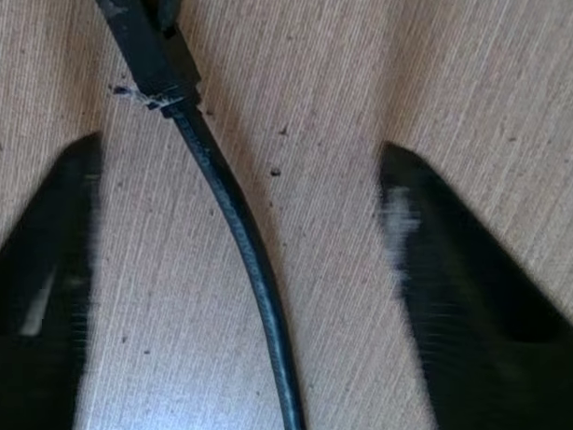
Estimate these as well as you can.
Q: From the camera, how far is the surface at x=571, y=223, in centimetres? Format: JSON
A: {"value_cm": 15.3}
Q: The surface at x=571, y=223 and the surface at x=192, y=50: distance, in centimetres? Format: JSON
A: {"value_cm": 9.7}
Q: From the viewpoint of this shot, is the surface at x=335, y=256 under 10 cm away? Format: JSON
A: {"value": false}
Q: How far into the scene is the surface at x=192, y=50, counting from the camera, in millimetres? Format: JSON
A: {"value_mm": 118}
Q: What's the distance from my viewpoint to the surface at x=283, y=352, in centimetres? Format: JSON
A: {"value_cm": 14.3}
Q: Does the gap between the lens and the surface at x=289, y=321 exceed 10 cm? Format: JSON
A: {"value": true}
